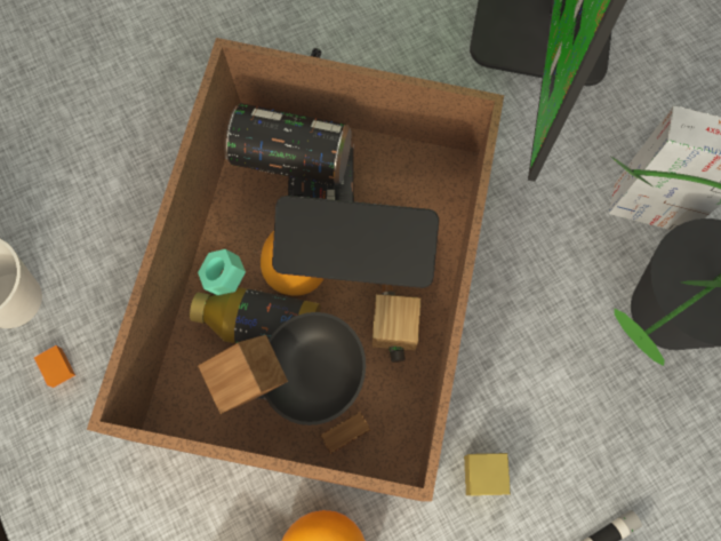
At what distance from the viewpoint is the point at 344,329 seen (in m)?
0.704

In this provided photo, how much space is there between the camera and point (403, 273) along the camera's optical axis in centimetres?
71.3

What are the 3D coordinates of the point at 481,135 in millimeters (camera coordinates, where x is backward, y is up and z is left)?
(-806, 150, -134)

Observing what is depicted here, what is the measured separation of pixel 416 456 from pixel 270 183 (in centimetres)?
34.1

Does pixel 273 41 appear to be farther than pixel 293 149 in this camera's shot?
Yes

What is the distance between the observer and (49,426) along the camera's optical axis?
0.764 metres

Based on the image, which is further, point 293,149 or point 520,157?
point 520,157

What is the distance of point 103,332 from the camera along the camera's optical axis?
2.599 ft

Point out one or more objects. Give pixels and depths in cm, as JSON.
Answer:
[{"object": "can", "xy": [287, 144], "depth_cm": 75.3}, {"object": "bowl", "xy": [317, 368], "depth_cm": 72.0}, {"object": "battery", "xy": [610, 533], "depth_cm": 70.4}, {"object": "cube", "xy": [395, 321], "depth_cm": 74.0}]

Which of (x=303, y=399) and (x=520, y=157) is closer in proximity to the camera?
(x=303, y=399)

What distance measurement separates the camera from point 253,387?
2.134 feet

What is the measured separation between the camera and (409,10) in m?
0.909

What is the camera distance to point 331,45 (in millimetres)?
895

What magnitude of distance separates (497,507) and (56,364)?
0.468m

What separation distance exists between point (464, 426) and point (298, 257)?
243 millimetres

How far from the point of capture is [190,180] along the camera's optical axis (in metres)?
0.745

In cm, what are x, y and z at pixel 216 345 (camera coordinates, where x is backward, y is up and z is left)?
(-78.3, -7.9, 15.0)

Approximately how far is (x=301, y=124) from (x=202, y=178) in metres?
0.120
